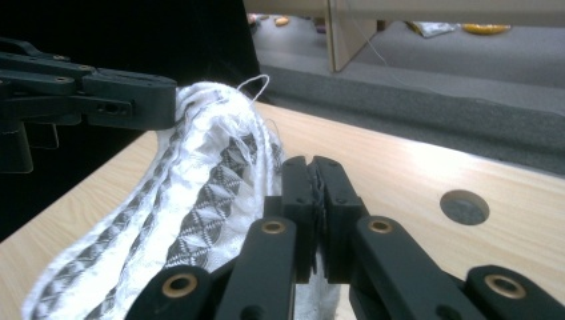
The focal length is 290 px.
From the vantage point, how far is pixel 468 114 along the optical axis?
1280 millimetres

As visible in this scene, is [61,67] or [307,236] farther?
[61,67]

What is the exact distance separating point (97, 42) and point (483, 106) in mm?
1591

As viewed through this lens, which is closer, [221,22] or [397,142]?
[397,142]

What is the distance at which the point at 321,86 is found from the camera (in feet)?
5.564

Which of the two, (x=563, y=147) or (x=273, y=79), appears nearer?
(x=563, y=147)

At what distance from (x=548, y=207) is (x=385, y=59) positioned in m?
1.576

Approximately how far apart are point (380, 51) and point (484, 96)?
675 mm

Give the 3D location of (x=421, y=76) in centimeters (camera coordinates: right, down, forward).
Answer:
(74.0, -44.0, 152.6)

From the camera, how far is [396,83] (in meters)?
1.527

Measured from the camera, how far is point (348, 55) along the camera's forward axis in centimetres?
172.8

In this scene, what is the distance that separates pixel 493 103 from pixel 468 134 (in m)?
0.238

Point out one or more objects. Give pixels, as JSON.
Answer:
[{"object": "loose white thread", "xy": [257, 83]}]

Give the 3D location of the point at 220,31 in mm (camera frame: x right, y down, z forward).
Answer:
(-287, -600, 1348)

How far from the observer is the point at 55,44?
922 mm

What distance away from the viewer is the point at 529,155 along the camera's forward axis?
1079 millimetres

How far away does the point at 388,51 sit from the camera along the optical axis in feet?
5.785

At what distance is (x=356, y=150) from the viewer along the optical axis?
42.5 cm
